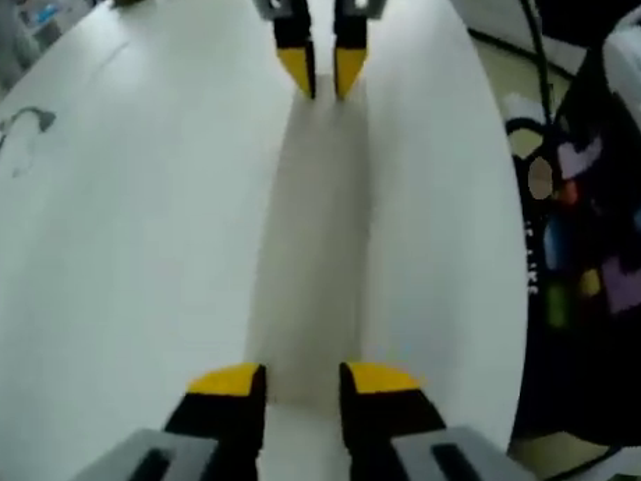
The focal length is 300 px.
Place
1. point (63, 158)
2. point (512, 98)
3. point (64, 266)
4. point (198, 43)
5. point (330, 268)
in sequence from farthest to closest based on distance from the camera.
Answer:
point (512, 98) → point (198, 43) → point (63, 158) → point (64, 266) → point (330, 268)

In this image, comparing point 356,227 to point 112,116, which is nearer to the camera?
point 356,227

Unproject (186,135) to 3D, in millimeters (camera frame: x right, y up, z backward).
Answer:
(-119, 94, -229)

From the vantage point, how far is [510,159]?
0.697ft

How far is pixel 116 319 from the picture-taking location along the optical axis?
0.164 meters

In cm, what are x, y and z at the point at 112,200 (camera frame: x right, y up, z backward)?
(-18.0, 3.5, -20.5)

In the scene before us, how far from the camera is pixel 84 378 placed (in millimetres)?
144

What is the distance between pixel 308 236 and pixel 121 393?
166 mm

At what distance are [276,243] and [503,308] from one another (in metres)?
0.152

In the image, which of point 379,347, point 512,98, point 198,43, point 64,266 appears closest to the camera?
point 379,347

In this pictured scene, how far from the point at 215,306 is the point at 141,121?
0.711ft

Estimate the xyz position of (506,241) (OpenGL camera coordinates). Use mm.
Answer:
(136, -1, -182)

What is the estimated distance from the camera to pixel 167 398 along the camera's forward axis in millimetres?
145

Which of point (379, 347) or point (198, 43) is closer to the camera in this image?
point (379, 347)

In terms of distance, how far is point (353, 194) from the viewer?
0.539ft

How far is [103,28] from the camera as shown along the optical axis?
1.425 feet

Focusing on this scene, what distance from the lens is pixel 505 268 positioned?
0.570 ft

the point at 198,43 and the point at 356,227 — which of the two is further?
the point at 198,43

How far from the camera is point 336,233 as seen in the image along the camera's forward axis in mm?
144

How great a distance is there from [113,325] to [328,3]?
19.67 inches

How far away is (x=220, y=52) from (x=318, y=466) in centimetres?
41.2

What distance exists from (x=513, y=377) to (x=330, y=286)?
140mm

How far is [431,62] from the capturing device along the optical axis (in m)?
0.271
